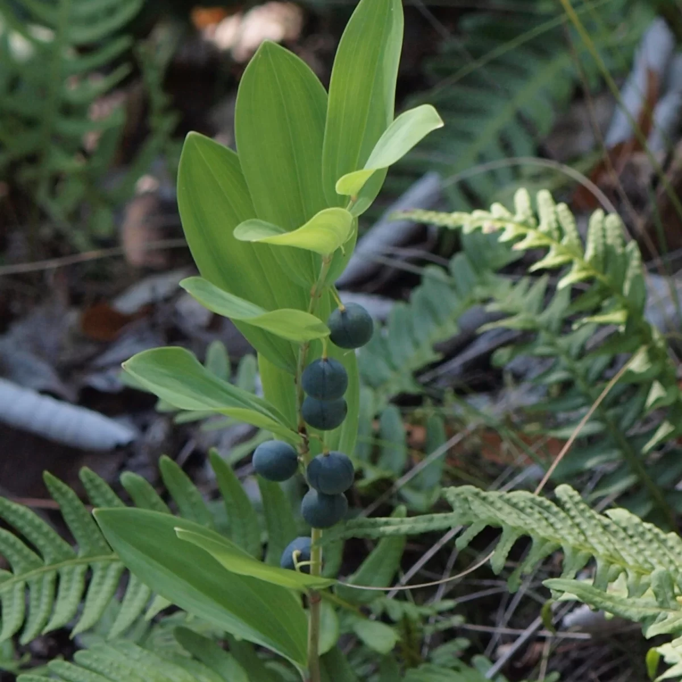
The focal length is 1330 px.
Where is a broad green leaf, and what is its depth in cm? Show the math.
Location: (283, 147)
Opposite edges: (273, 43), (299, 307)
Apparent size = √((299 − 273)² + (307 − 43)²) = 265 px
True size ≈ 5.7 cm
Depth = focal length × true size ÷ apparent size = 1330 × 5.7 ÷ 265 = 28.6 cm
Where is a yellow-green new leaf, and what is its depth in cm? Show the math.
Location: (202, 389)
Opposite edges: (130, 358), (299, 436)
Apparent size = √((299 − 130)² + (436 − 358)²) = 186 px
True size ≈ 4.0 cm
Depth = focal length × true size ÷ apparent size = 1330 × 4.0 ÷ 186 = 28.6 cm
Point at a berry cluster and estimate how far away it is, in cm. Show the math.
Location: (320, 418)
Opposite edges: (294, 567), (349, 303)
Apparent size = √((349 − 294)² + (567 − 303)²) = 270 px
True size ≈ 5.8 cm
Depth = focal length × true size ÷ apparent size = 1330 × 5.8 ÷ 270 = 28.6 cm
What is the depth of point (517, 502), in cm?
29.8
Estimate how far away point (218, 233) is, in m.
0.30
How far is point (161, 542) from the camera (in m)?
0.30
